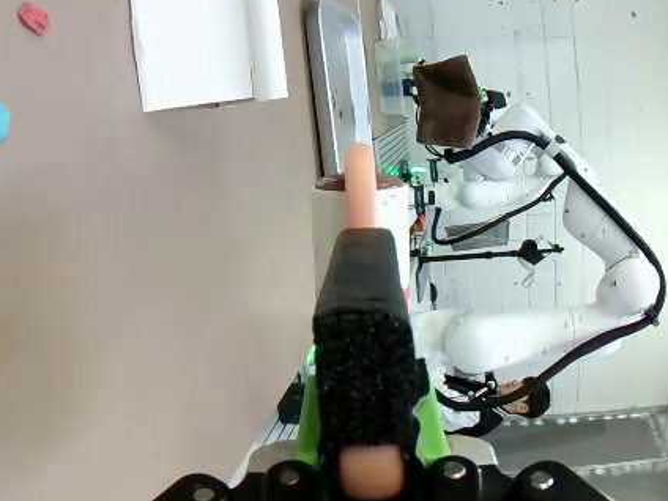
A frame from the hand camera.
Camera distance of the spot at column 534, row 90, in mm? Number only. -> 3379
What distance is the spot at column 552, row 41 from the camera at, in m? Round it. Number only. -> 3.26
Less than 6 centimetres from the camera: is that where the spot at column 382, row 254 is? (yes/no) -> No
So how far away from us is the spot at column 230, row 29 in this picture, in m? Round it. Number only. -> 0.40
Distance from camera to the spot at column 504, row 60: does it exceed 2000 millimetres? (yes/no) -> Yes
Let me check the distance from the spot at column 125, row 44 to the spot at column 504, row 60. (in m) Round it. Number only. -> 3.40
